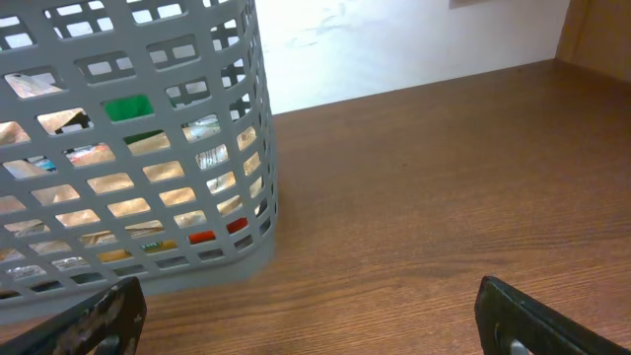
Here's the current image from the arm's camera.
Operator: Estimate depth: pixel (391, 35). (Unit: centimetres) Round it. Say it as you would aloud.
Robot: Fifty-six centimetres.
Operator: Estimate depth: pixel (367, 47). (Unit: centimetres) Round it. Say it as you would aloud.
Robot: Fifty-seven centimetres.
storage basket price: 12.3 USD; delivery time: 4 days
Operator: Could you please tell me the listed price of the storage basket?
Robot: The storage basket is listed at 12.3 USD.
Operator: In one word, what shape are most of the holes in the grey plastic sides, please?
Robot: Rectangular
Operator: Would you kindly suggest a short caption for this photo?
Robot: Filled grey basket on a brown wooden surface
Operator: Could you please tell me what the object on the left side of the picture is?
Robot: It is a grey plastic basket with a grid of openings.
